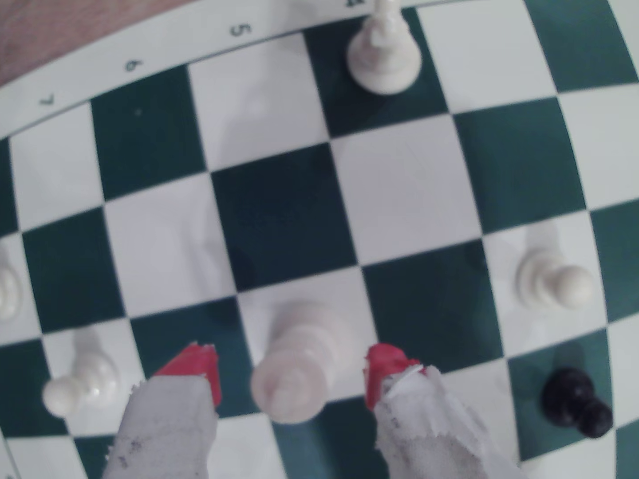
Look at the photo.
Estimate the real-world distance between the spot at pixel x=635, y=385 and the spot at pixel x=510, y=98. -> 10.6cm
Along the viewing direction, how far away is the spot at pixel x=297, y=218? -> 16.2cm
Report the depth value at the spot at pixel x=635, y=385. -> 15.2cm
